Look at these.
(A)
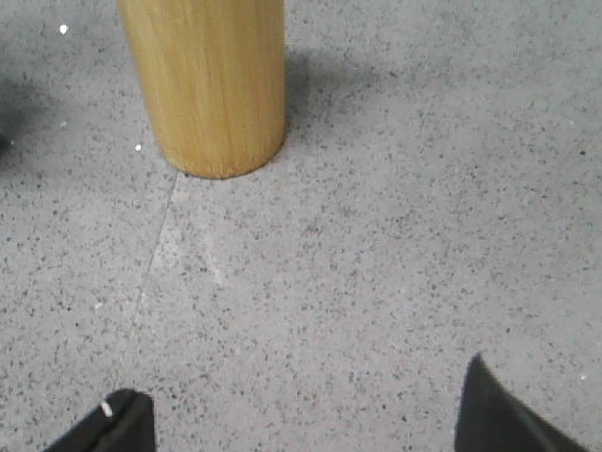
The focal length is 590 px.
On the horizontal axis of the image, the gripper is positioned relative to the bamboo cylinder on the right.
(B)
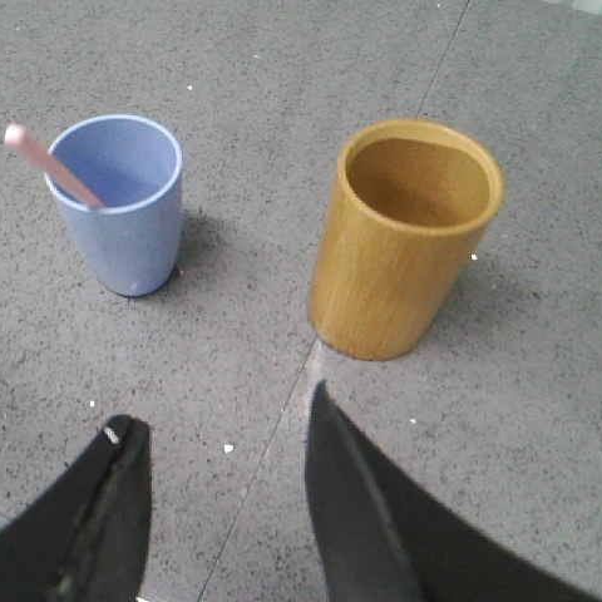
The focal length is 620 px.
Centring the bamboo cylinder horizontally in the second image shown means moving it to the left.
